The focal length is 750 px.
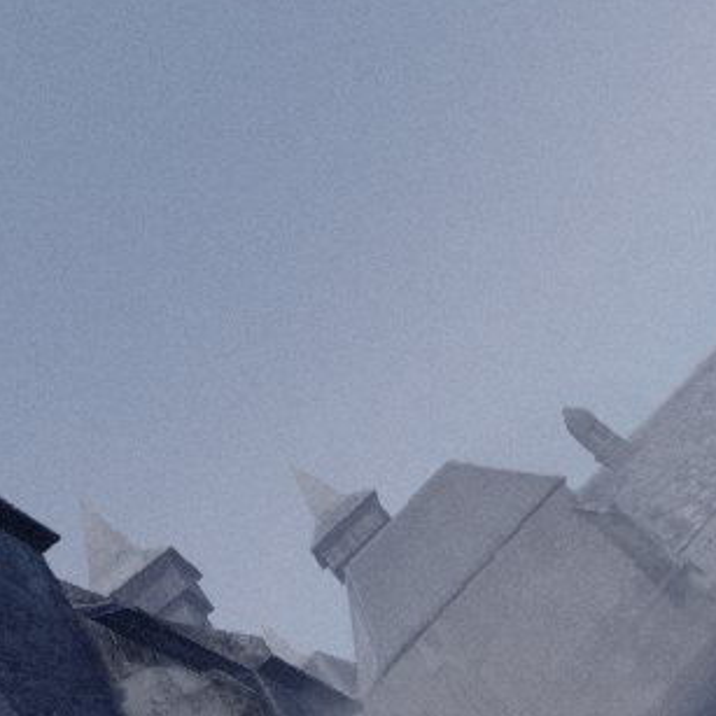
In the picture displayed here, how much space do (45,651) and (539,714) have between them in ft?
86.5

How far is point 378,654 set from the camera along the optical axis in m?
31.9

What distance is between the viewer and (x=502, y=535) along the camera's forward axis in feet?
103

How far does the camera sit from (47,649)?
22.4 feet

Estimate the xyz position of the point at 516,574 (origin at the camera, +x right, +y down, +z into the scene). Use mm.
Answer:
(6247, 8117, 30952)

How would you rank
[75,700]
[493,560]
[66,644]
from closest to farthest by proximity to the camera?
[75,700] → [66,644] → [493,560]

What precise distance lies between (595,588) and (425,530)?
7567mm

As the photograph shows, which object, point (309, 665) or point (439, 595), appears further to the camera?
point (309, 665)

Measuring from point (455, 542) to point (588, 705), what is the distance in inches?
291

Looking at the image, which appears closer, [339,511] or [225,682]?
[225,682]

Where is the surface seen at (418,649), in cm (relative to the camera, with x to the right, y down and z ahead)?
(239, 1083, 3109)

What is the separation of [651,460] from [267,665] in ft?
121

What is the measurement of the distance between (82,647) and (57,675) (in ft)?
3.49

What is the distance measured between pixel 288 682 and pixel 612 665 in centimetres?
1606

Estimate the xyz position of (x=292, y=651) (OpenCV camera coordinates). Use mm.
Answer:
(-4728, 20903, 59740)

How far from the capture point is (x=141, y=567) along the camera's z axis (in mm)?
29151

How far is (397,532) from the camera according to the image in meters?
35.3

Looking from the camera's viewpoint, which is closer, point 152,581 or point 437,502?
point 152,581

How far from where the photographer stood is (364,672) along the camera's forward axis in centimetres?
3278

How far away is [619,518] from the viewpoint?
29848mm

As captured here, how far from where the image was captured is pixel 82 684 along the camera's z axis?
7041mm

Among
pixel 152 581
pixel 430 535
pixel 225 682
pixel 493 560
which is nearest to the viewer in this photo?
pixel 225 682

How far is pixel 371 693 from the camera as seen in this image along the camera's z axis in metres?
31.8
